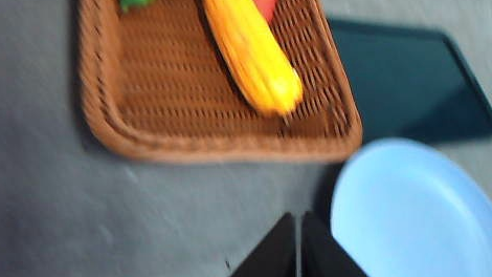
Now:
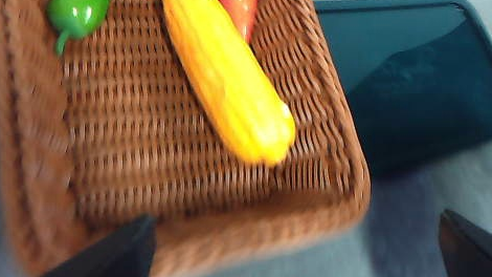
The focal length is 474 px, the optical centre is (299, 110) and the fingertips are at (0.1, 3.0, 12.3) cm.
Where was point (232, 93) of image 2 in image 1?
[254, 51]
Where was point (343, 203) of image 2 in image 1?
[339, 138]
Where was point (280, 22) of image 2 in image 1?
[293, 14]
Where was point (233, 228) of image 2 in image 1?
[251, 135]
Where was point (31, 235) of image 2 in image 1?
[103, 105]
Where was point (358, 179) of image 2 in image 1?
[352, 128]
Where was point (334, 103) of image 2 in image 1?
[335, 73]
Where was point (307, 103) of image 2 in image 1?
[312, 73]
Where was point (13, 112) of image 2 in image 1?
[95, 32]
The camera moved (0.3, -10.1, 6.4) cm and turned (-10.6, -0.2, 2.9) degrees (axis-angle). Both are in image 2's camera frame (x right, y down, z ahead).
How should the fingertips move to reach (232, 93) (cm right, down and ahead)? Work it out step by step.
In image 1: (254, 51)
Lens distortion: small
With the camera's turn undone = (254, 51) rotated by (10.6, 0.2, -2.9) degrees = (249, -39)
Disparity in y = -39 - 93 = -132 px
Pixels from centre = -39 - 110 = -149 px
Depth = (focal length * move down - pixels from centre * move ahead) / disparity = (474 * (-10.1) - (-149) * 6.4) / (-132) = (-4787.4 - (-953.6)) / (-132) = -3833.8 / (-132) = 29.0 cm
Right of the camera = (x - centre x) * depth / focal length = (232 - 299) * 29.0 / 474 = -4.1 cm
Down from the camera = (y - centre y) * depth / focal length = (93 - 110) * 29.0 / 474 = -1.0 cm
From the fingertips = (right, down, depth) - fingertips = (-4.1, -1.0, 29.0) - (0.1, 3.0, 12.3) = (-4.2, -4.0, 16.7) cm
Would closing now pinch that exact spot? no
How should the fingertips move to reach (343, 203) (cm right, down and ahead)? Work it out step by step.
In image 1: (339, 138)
Lens distortion: small
With the camera's turn undone = (339, 138) rotated by (10.6, 0.2, -2.9) degrees = (340, 48)
Disparity in y = 48 - 203 = -155 px
Pixels from centre = 48 - 110 = -62 px
Depth = (focal length * move down - pixels from centre * move ahead) / disparity = (474 * (-10.1) - (-62) * 6.4) / (-155) = (-4787.4 - (-396.8)) / (-155) = -4390.6 / (-155) = 28.3 cm
Right of the camera = (x - centre x) * depth / focal length = (343 - 299) * 28.3 / 474 = 2.6 cm
Down from the camera = (y - centre y) * depth / focal length = (203 - 110) * 28.3 / 474 = 5.6 cm
From the fingertips = (right, down, depth) - fingertips = (2.6, 5.6, 28.3) - (0.1, 3.0, 12.3) = (2.5, 2.6, 16.0) cm
Would closing now pinch that exact spot? no
